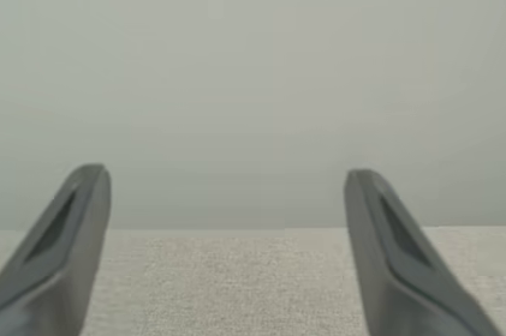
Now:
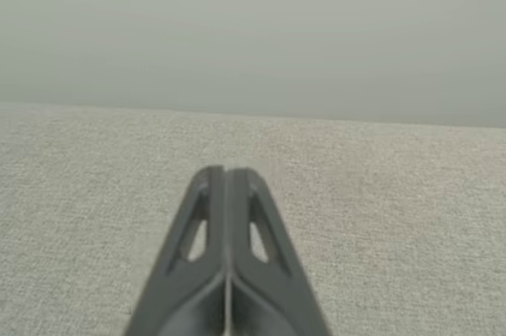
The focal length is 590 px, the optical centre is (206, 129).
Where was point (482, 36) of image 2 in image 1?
[418, 132]
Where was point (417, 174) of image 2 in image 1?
[347, 287]
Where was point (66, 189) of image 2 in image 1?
hidden
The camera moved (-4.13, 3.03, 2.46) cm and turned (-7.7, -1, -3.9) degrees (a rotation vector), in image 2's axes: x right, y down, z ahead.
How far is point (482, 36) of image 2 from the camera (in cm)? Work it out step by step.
Match in image 1: (418, 132)
Lens distortion: small
Corrected for the turn = (418, 132) rotated by (7.7, 1, 3.9) degrees = (433, 67)
Parallax in x = 433 - 482 = -49 px
Pixels from centre = 433 - 206 = 227 px
Depth = (focal length * move right - pixels from centre * move ahead) / parallax = (590 * (-4.13) - 227 * 2.46) / (-49) = (-2436.7 - 558.42) / (-49) = -2995.12 / (-49) = 61.1 cm
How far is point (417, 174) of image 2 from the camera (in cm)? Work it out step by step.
Match in image 1: (347, 287)
Lens distortion: small
Corrected for the turn = (347, 287) rotated by (7.7, 1, 3.9) degrees = (346, 214)
Parallax in x = 346 - 417 = -71 px
Pixels from centre = 346 - 206 = 140 px
Depth = (focal length * move right - pixels from centre * move ahead) / parallax = (590 * (-4.13) - 140 * 2.46) / (-71) = (-2436.7 - 344.4) / (-71) = -2781.1 / (-71) = 39.2 cm
